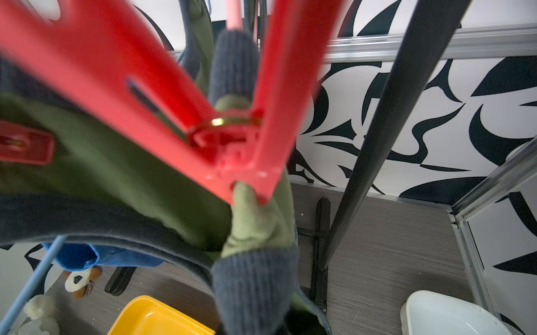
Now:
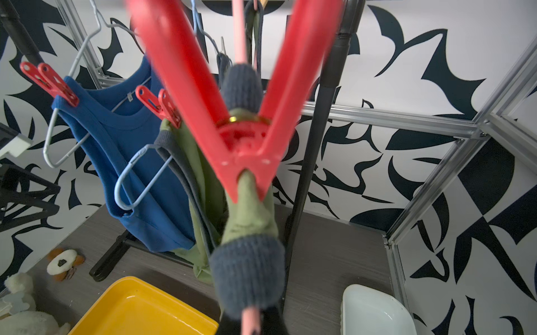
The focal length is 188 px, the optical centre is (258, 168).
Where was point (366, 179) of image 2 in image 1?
[430, 143]
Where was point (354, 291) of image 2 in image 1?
[422, 299]
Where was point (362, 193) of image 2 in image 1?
[420, 162]
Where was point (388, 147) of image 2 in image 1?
[476, 92]
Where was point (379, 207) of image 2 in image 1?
[445, 177]
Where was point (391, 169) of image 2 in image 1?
[475, 124]
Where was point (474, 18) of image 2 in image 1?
out of view
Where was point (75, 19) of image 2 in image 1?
out of view
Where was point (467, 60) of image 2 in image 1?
out of view
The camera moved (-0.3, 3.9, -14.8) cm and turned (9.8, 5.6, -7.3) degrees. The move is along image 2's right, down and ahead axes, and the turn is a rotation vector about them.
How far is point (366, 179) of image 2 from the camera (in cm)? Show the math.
In image 1: (430, 143)
Lens distortion: small
With the camera's turn undone = (430, 143) rotated by (-9.8, -5.6, 7.3) degrees = (399, 195)
Disparity in x = 399 - 366 = 33 px
Pixels from centre = 399 - 258 = 141 px
Depth = (focal length · move right - pixels from centre · move ahead) / disparity = (188 · (-0.3) - 141 · (-14.8)) / 33 = (-56.4 - (-2086.8)) / 33 = 2030.4 / 33 = 61.5 cm
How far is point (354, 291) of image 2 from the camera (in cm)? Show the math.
In image 1: (422, 299)
Lens distortion: small, but non-square pixels can throw off triangulation
Depth by eye ≈ 51.1 cm
